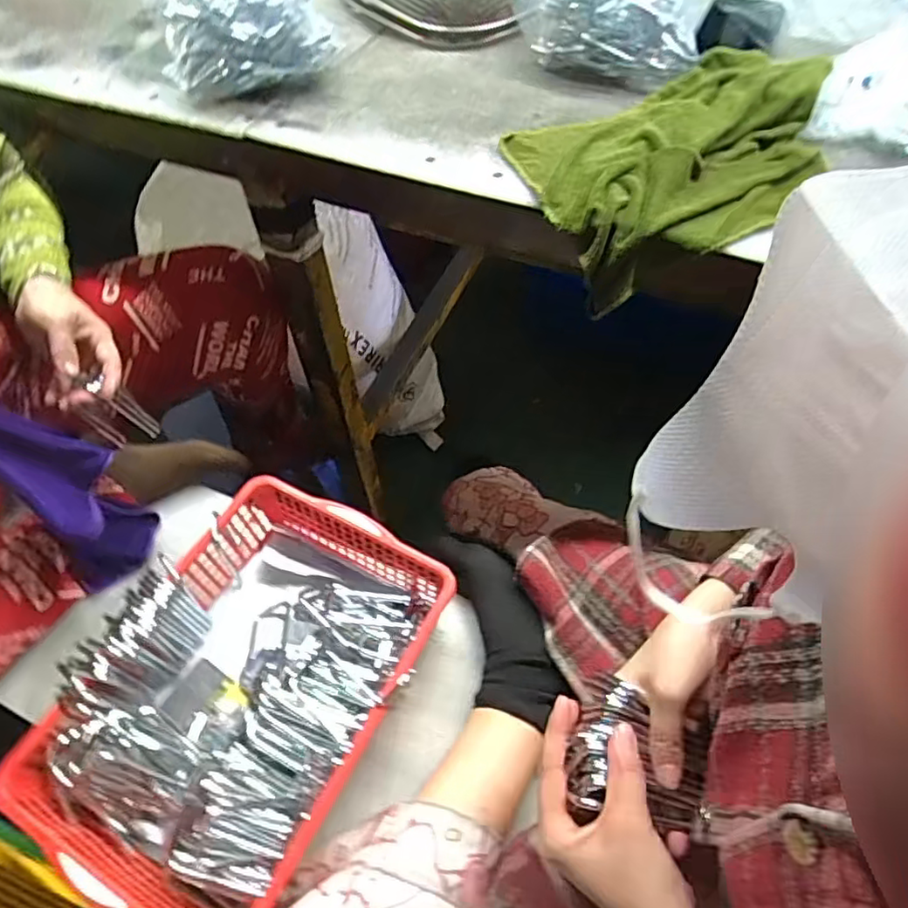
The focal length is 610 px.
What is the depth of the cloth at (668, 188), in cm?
54.0
